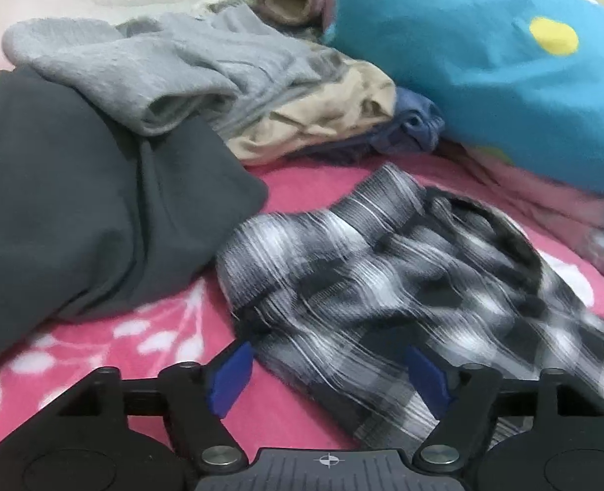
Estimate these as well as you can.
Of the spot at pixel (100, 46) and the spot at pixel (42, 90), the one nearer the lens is the spot at pixel (42, 90).
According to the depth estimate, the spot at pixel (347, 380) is 138 mm from the camera.
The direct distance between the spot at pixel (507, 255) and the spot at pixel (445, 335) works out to 99 mm.
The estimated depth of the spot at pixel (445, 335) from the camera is 177 mm.
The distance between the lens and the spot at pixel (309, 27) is 519 mm.
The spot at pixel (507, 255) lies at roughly 233 mm from the camera.
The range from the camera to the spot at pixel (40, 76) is 169 mm.
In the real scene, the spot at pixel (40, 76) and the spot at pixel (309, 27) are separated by 458 mm, point to point.
